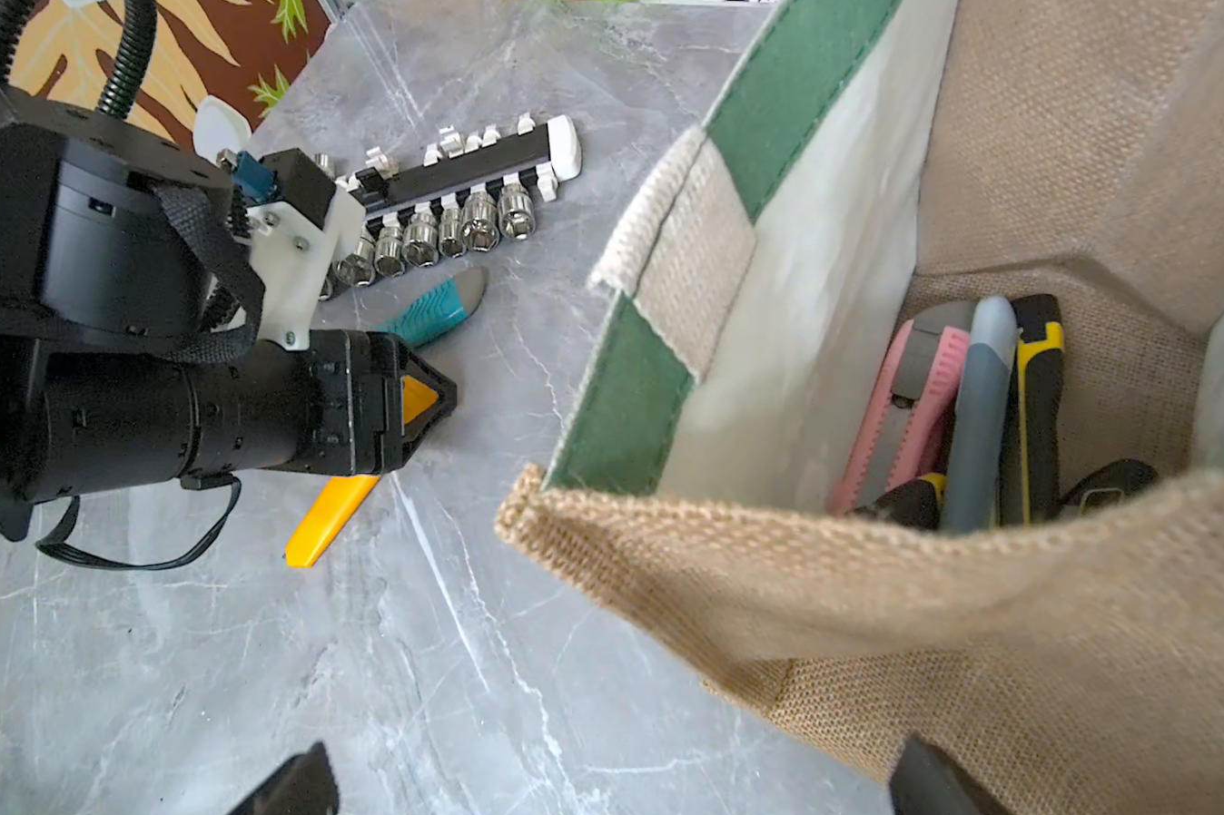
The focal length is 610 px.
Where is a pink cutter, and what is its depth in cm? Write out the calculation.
Position in the image: (894, 454)
Edges: (879, 496), (954, 302)
Size in pixels = √((954 − 879)² + (496 − 302)²) = 208 px
Actual size ≈ 9.8 cm
Distance = focal length × actual size ÷ size in pixels = 610 × 9.8 ÷ 208 = 28.7 cm
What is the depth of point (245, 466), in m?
0.273
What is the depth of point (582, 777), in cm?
28.7
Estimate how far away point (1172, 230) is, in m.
0.230
